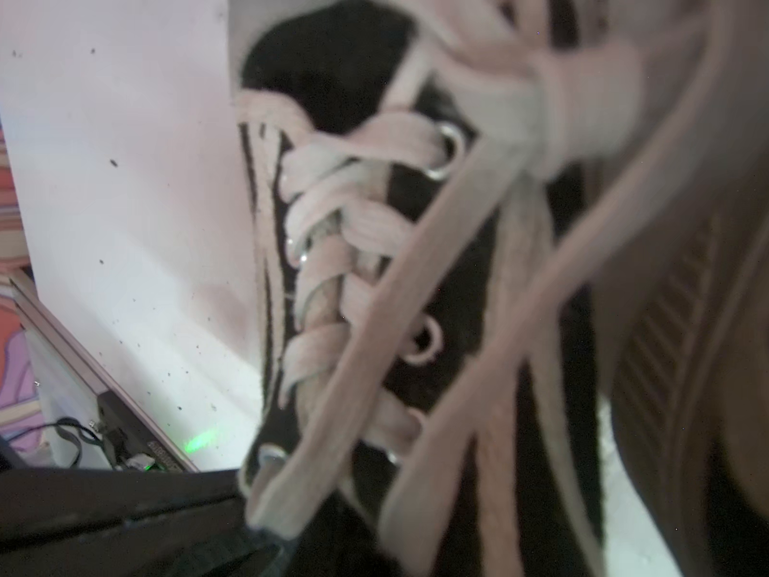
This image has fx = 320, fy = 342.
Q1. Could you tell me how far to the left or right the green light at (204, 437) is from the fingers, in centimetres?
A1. Probably 12.5 cm to the left.

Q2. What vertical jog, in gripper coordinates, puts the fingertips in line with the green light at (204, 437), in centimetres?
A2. The gripper should go 10.8 cm down.

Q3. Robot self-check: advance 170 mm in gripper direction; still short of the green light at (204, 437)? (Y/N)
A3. N

